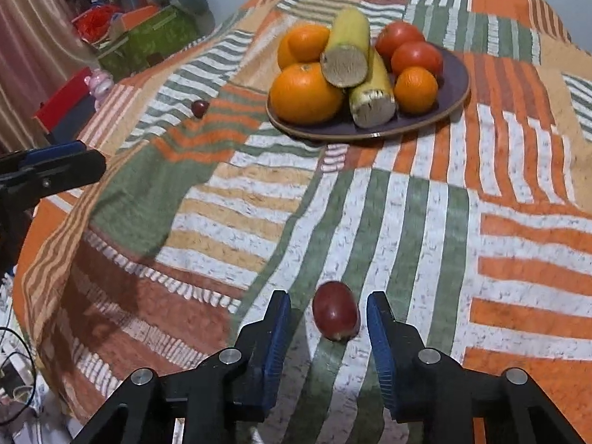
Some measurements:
Swinging the camera right or left would put the pink toy farther from the centre of view. Which is it? -> Right
Always grabbing the leftmost remaining item in view, which of the pink toy or the dark red fruit at column 335, row 310 gets picked second? -> The dark red fruit
If you cropped rows off the bottom of the photo one at a time, which of the pink toy or the dark red fruit at column 335, row 310 would disappear first? -> The dark red fruit
If an ultrasonic sensor beside the lens pinged both, which echo would return first: the pink toy or the dark red fruit at column 335, row 310? -> The dark red fruit
Suppose a cable pulls the pink toy and the dark red fruit at column 335, row 310 toward the lens at the same speed. Does the pink toy arrive first? -> No
